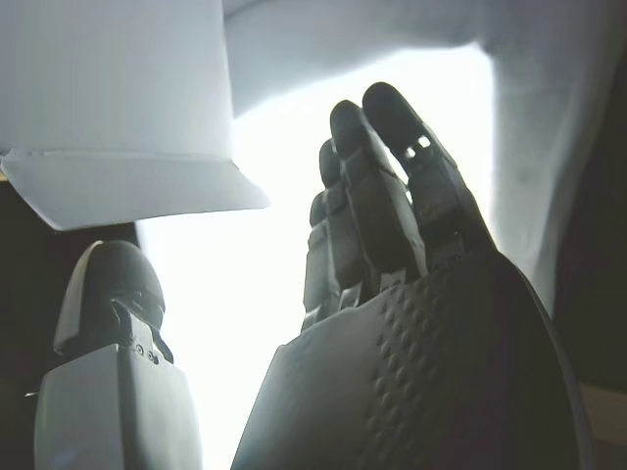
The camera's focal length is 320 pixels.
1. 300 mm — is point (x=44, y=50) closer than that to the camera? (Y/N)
Y.
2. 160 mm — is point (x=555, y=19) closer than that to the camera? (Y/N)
N.
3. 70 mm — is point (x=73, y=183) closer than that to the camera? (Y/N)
N.
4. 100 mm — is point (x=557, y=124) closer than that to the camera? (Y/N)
N.
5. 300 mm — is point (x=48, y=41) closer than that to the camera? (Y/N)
Y.
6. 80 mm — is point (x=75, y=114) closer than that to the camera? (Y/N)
N.
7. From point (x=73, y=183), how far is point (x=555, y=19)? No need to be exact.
About 300 mm.
